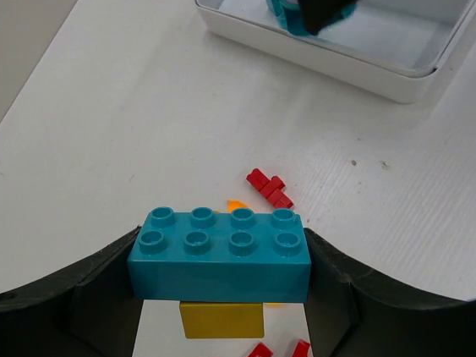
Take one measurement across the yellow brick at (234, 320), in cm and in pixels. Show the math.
Physical span ≈ 3.2 cm
Edges: (182, 320), (263, 320)
Apparent span = 263 − 182 = 81 px
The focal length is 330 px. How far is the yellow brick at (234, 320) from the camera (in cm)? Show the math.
Depth = focal length × physical span ÷ apparent span = 330 × 3.2 ÷ 81 = 13.0 cm
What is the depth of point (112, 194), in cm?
40.3
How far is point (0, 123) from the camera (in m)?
0.500
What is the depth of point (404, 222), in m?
0.291
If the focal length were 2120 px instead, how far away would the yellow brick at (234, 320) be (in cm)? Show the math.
Depth = focal length × physical span ÷ apparent span = 2120 × 3.2 ÷ 81 = 83.8 cm
